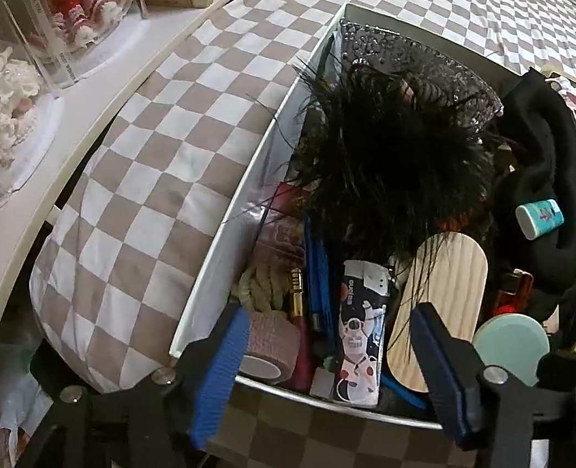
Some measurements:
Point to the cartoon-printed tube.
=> (360,331)
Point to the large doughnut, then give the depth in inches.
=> I don't see any large doughnut in this image.
